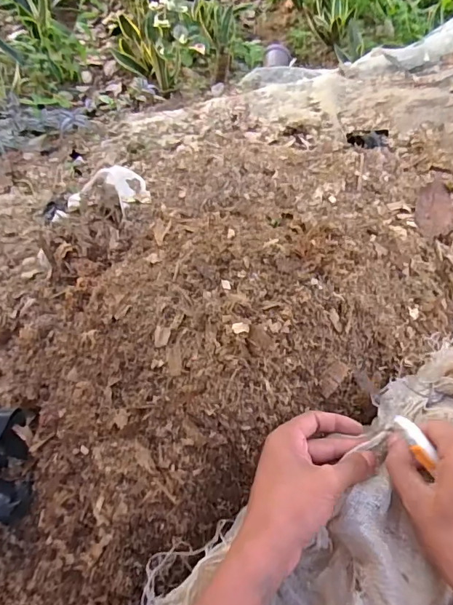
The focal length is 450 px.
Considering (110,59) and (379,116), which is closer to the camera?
(379,116)

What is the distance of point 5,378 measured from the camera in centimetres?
77.2

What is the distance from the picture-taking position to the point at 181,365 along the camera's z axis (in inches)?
20.30

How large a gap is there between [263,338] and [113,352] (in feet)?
0.766

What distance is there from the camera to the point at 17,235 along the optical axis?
3.938 ft

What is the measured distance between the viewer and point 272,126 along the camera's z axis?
1.369 meters

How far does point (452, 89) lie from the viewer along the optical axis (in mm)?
1297

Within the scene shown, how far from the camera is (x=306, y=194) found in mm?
905

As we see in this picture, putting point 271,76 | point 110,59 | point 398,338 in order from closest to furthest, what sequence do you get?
point 398,338
point 271,76
point 110,59

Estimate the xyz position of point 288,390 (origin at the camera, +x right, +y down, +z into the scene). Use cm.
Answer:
(6.7, 9.5, 48.8)

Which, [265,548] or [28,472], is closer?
[265,548]

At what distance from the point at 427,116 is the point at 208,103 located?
27.87 inches

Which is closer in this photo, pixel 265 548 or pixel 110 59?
pixel 265 548

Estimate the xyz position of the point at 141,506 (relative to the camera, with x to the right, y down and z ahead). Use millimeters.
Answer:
(-95, 227, 509)

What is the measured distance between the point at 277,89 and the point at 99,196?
35.40 inches

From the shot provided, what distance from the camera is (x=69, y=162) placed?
4.564ft

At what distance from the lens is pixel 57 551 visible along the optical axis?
1.947ft

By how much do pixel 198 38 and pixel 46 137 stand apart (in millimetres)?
1097

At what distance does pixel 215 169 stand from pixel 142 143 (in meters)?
0.534

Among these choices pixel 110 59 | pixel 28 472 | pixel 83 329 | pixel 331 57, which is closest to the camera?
pixel 28 472

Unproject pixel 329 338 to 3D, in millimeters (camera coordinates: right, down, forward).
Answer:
(115, 41, 505)

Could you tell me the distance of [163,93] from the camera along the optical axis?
6.611ft

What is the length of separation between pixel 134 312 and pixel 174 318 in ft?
0.267
